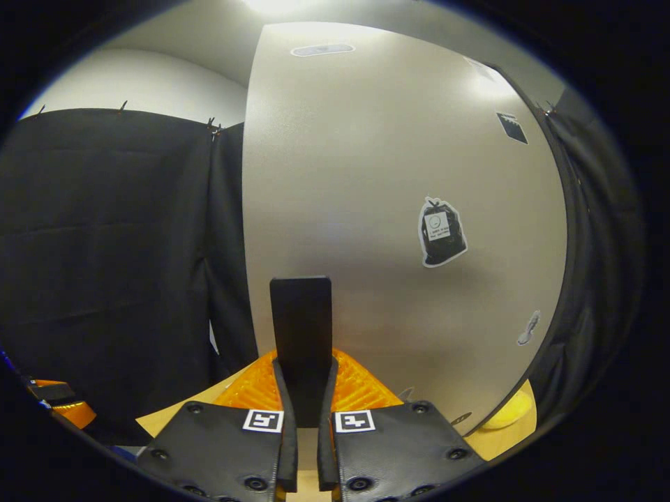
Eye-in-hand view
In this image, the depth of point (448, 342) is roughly fourteen centimetres.
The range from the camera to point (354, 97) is fourteen centimetres.
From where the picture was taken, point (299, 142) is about fourteen centimetres away.
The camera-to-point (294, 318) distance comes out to eleven centimetres.
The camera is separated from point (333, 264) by fifteen centimetres.
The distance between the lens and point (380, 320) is fifteen centimetres.
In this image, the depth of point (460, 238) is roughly fourteen centimetres.
